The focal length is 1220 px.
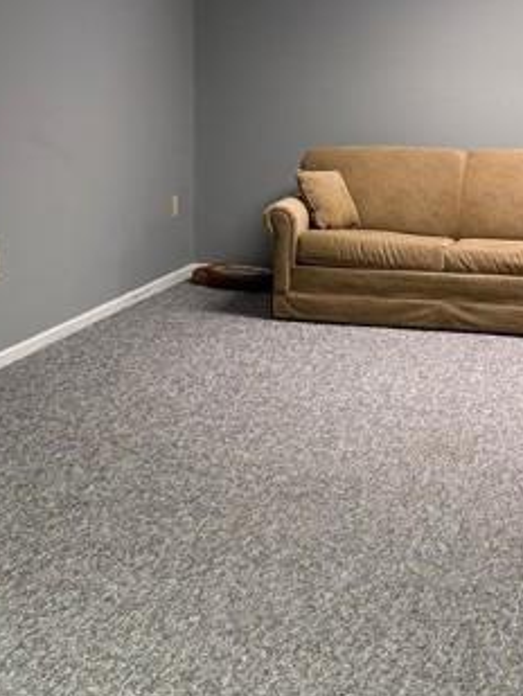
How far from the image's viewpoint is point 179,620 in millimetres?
2969

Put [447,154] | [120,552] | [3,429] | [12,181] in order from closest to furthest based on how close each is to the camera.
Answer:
[120,552] → [3,429] → [12,181] → [447,154]

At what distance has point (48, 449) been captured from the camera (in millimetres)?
4117

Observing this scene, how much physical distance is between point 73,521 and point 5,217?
1.94 metres

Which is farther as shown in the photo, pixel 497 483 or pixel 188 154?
pixel 188 154

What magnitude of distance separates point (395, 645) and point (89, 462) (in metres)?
1.45

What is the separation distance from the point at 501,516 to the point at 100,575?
121cm

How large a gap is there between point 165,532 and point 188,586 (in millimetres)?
344

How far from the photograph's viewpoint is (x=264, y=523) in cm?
354

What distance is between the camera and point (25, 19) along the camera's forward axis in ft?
16.6

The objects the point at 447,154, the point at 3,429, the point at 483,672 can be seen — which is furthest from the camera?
the point at 447,154

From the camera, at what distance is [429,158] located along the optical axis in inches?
248

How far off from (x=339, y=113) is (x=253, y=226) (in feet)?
2.60

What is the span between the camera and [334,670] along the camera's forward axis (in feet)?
9.08

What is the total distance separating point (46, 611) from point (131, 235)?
345cm

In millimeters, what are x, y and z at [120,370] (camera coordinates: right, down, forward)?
(-587, 93, 5058)

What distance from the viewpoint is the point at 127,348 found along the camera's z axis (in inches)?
213

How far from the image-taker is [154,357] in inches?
208

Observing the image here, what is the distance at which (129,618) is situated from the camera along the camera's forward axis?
2979mm

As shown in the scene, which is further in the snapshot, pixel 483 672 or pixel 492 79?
pixel 492 79

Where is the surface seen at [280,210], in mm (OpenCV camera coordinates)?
(91, -670, 5922)

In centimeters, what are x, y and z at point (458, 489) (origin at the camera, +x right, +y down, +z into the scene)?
(61, 44, 383)
